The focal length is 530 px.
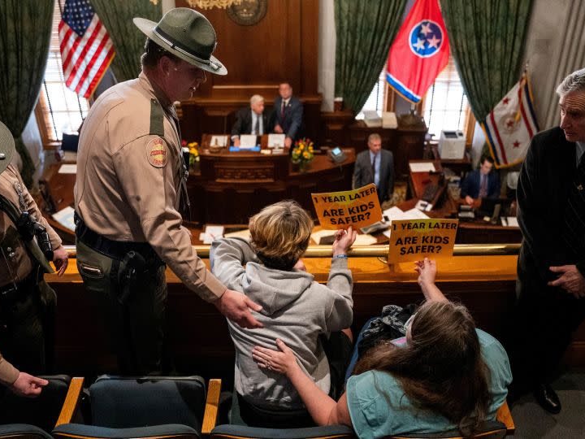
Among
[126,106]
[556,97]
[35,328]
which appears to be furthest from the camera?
[556,97]

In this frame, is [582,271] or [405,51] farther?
[405,51]

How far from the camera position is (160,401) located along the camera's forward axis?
199 centimetres

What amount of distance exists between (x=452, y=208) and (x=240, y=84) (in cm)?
368

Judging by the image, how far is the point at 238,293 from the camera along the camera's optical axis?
1.82m

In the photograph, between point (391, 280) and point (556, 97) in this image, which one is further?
point (556, 97)

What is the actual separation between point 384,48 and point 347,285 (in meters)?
6.40

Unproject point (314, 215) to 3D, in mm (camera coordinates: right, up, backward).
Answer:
(286, 47, -6845)

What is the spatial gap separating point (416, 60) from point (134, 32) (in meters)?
4.07

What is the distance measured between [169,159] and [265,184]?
484 cm

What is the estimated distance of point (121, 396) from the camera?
1.97m

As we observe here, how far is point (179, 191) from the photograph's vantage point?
2.04 metres

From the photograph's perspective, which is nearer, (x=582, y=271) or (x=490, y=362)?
(x=490, y=362)

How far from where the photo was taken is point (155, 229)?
1741 millimetres

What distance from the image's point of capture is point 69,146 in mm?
7699

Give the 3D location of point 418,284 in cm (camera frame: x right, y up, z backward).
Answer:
(57, -30, -245)

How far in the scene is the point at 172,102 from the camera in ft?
6.48

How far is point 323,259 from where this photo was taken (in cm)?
257

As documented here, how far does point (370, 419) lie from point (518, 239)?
4.30m

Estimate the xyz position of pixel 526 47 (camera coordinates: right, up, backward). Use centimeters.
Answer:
(314, 231, -724)

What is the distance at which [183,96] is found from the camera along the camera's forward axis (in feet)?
6.20

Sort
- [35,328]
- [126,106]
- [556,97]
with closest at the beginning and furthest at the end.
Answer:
[126,106]
[35,328]
[556,97]

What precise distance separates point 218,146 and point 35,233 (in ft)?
15.3
